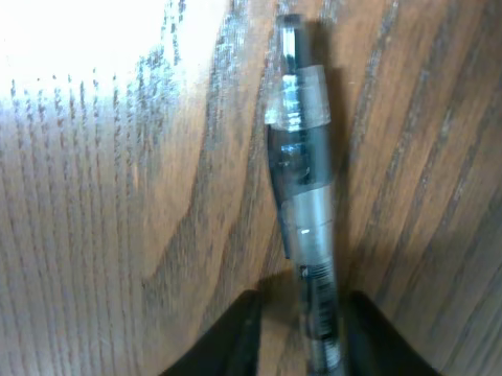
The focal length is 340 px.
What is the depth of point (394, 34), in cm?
7.1
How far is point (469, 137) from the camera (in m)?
0.079
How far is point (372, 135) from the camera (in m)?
0.079
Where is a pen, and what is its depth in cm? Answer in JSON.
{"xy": [296, 111], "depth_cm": 7.1}
